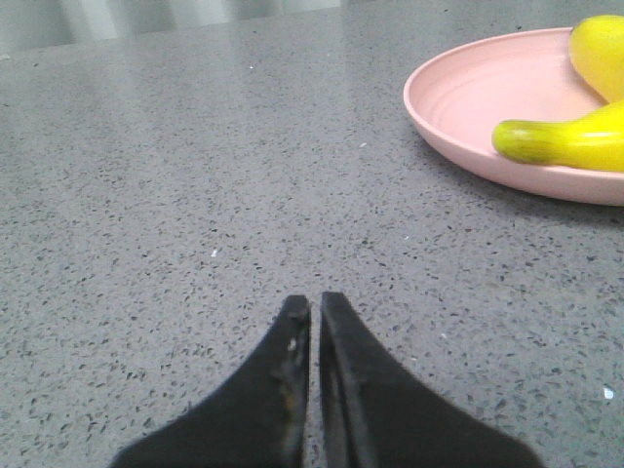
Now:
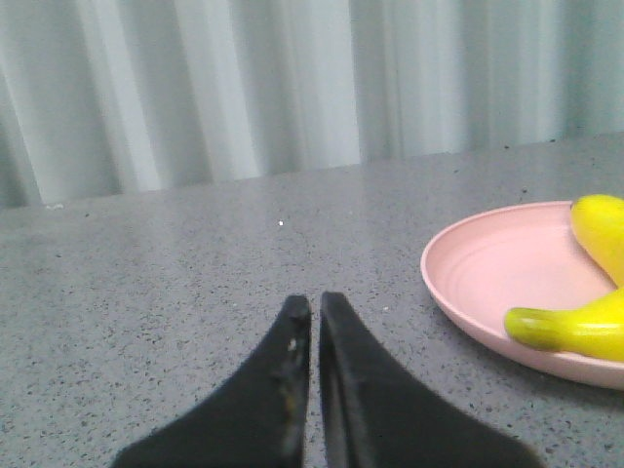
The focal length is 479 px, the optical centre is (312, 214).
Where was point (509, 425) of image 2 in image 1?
[488, 243]
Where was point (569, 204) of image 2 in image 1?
[570, 30]
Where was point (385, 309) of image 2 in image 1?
[363, 145]
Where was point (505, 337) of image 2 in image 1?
[491, 155]
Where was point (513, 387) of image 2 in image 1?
[494, 209]
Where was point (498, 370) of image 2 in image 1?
[480, 194]
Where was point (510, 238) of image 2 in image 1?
[501, 69]
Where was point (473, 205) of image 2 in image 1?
[462, 43]
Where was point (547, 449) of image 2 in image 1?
[527, 263]
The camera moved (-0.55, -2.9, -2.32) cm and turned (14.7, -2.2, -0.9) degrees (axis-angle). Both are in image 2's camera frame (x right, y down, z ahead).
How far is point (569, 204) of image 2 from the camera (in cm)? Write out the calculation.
Match in image 1: (570, 30)
Lens distortion: small
With the camera's turn undone = (570, 30) rotated by (-14.7, 2.2, 0.9) degrees = (579, 163)
Parallax in y = 163 − 204 = -41 px
Pixels from centre = 163 − 214 = -51 px
Depth = (focal length × move down − pixels from centre × move ahead) ÷ parallax = (479 × (-2.9) − (-51) × (-2.32)) ÷ (-41) = (-1389.1 − 118.32) ÷ (-41) = -1507.42 ÷ (-41) = 36.8 cm
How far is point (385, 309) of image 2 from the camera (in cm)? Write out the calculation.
Match in image 1: (363, 145)
Lens distortion: small
With the camera's turn undone = (363, 145) rotated by (-14.7, 2.2, 0.9) degrees = (382, 270)
Parallax in y = 270 − 309 = -39 px
Pixels from centre = 270 − 214 = 56 px
Depth = (focal length × move down − pixels from centre × move ahead) ÷ parallax = (479 × (-2.9) − 56 × (-2.32)) ÷ (-39) = (-1389.1 − (-129.92)) ÷ (-39) = -1259.18 ÷ (-39) = 32.3 cm
